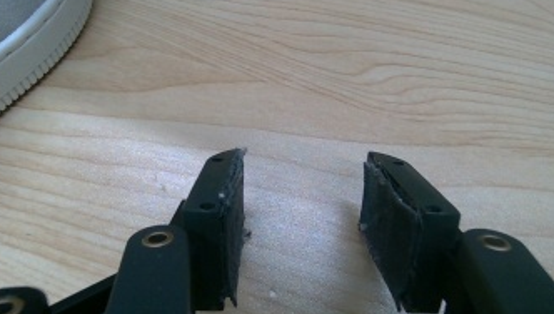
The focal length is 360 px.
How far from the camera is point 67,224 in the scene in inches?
4.20

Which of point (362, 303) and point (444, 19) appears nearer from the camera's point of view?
point (362, 303)

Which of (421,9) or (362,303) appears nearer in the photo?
(362,303)

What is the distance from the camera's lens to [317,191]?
116 mm

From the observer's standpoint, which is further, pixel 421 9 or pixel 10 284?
pixel 421 9

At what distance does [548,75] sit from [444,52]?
0.042 meters

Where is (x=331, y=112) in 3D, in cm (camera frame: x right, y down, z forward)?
(2.0, -1.6, 13.3)

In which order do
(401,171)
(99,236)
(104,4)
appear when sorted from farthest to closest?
1. (104,4)
2. (99,236)
3. (401,171)

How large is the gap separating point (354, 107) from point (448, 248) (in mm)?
76

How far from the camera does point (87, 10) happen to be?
15.2 centimetres

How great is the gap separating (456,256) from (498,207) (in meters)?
0.063

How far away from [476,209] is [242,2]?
0.126 meters

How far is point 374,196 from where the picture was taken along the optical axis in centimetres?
8.7

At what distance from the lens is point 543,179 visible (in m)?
0.121

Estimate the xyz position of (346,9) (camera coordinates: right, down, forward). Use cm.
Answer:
(3.1, -6.6, 16.4)

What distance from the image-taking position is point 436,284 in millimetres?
70

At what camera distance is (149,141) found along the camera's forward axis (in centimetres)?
12.3

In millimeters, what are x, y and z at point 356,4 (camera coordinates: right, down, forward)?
(36, -69, 167)

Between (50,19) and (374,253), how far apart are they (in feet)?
0.445

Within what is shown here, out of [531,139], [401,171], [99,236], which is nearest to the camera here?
[401,171]

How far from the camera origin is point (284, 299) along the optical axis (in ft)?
0.321

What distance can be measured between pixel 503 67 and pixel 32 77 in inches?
7.14

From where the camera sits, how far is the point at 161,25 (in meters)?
0.154
